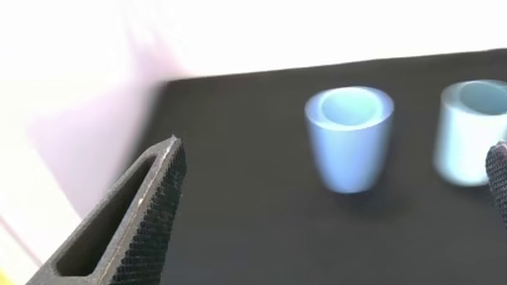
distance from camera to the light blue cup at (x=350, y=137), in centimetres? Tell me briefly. About 40.0cm from the camera.
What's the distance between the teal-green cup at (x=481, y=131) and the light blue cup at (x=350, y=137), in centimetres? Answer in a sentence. It comes to 12.9cm.
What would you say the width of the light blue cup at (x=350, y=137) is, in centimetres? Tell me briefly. 8.1cm
